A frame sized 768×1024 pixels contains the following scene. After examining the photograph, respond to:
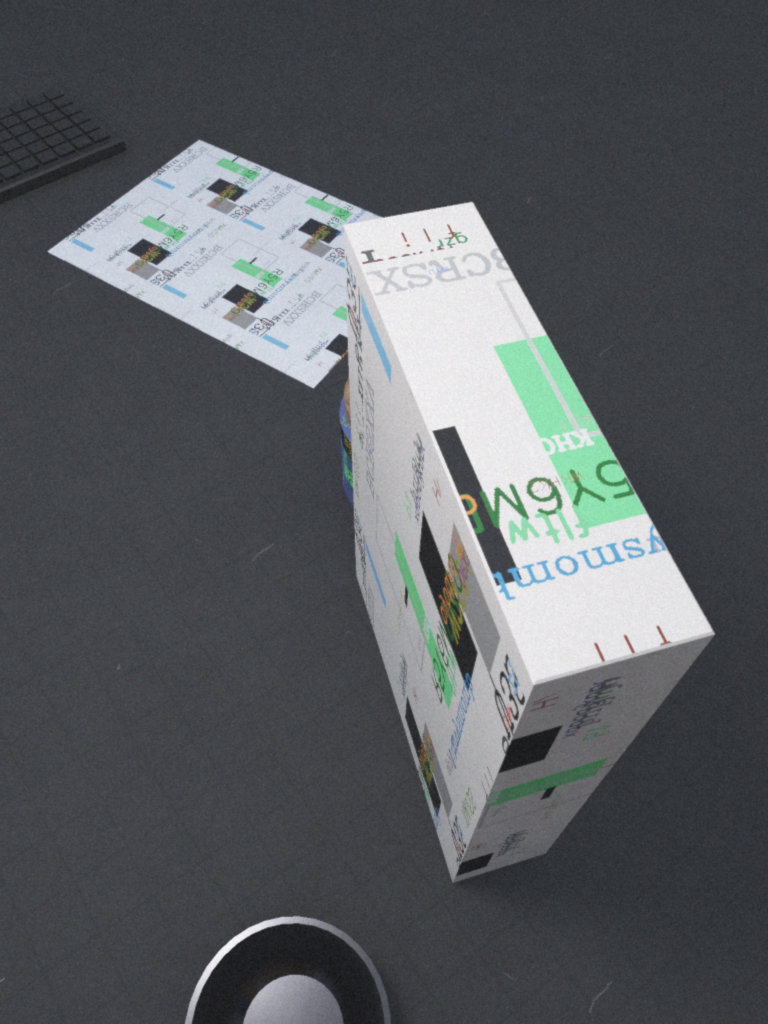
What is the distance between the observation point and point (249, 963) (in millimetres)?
428

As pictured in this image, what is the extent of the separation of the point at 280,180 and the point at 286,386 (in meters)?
0.27

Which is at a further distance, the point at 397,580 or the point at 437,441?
the point at 397,580

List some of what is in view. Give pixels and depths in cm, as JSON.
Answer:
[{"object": "box", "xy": [496, 543], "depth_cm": 25.2}]

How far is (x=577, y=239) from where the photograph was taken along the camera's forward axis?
2.536 ft

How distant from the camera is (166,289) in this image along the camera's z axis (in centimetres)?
73.0

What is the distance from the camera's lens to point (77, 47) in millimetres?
954

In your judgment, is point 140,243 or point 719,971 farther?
point 140,243

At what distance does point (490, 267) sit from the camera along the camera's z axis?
1.054 feet

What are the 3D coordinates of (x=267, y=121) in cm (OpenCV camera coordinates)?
(-12.2, -40.9, 87.5)

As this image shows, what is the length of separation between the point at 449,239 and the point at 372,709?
30.0 cm

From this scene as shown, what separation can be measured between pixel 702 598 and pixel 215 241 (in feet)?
1.71

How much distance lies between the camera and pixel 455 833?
415 millimetres

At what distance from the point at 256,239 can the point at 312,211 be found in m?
0.07

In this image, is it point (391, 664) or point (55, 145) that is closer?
point (391, 664)

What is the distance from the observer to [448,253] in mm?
326

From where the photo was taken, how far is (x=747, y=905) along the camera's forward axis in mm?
459

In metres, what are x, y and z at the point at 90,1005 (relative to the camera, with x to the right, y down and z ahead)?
(-0.151, 0.254, 0.429)
